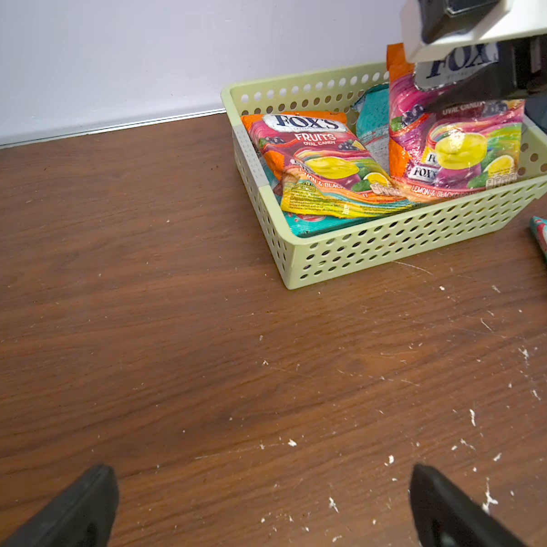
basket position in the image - (412, 237)
